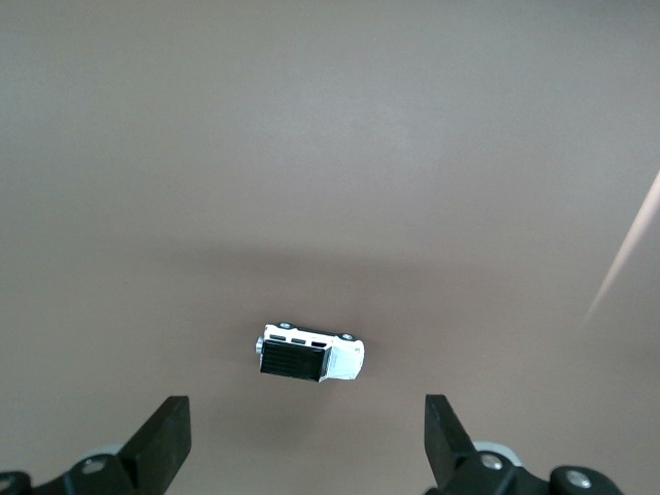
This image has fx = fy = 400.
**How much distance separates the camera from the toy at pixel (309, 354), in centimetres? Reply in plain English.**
Seen from the camera, the toy at pixel (309, 354) lies at a depth of 46.3 cm.

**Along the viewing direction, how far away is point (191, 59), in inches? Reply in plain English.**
The camera is separated from point (191, 59) by 17.7 in.

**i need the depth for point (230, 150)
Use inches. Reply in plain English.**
The camera sees point (230, 150) at a depth of 18.4 in.

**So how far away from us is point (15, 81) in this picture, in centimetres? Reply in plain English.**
The range from the camera to point (15, 81) is 45.5 cm.

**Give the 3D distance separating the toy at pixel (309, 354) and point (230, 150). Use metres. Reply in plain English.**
Measured point to point, the toy at pixel (309, 354) and point (230, 150) are 0.256 m apart.

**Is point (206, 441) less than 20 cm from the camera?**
no

